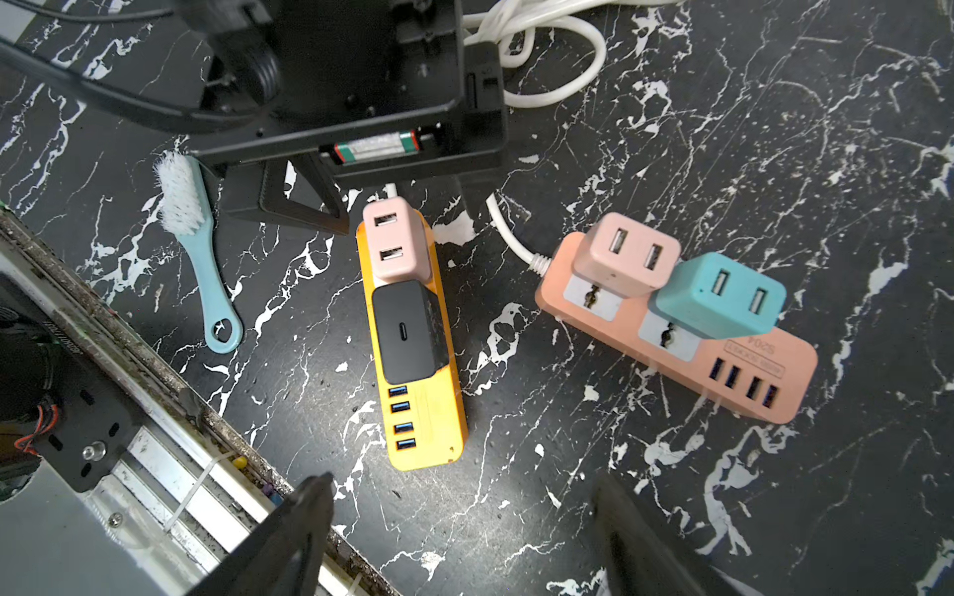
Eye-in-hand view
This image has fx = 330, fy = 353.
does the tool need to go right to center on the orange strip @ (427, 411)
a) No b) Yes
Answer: a
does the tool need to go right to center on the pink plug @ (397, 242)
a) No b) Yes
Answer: a
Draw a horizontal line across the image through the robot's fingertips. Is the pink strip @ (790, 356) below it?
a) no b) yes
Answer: a
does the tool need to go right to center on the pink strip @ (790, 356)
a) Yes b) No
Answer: a
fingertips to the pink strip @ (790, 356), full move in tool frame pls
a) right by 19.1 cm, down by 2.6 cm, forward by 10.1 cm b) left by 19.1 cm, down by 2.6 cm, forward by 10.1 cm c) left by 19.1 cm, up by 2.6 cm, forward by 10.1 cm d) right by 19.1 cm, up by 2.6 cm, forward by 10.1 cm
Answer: a
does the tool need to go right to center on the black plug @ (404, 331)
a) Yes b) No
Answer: b
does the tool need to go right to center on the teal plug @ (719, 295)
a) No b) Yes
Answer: b
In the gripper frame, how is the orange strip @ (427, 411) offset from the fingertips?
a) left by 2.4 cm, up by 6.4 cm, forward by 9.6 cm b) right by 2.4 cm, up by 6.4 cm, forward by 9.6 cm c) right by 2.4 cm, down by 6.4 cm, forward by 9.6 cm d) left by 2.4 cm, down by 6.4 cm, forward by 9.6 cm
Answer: d
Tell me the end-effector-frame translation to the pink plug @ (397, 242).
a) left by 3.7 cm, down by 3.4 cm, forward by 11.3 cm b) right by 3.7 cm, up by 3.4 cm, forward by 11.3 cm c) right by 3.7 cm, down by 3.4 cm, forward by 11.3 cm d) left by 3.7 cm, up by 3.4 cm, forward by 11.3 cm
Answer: d
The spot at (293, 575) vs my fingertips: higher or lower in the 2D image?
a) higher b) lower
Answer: b
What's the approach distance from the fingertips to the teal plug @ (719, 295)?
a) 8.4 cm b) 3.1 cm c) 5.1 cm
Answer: a
